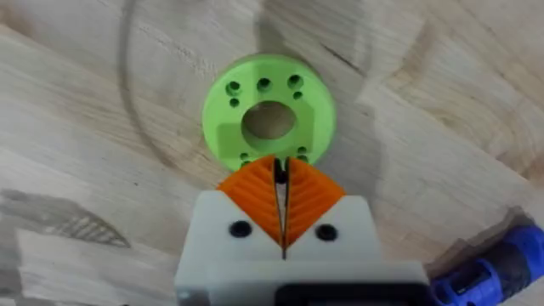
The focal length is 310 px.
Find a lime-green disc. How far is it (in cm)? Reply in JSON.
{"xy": [265, 77], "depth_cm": 18.7}
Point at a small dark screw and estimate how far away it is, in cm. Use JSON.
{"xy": [240, 229], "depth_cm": 13.9}
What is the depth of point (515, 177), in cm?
25.5
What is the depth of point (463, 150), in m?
0.241
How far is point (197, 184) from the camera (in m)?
0.250
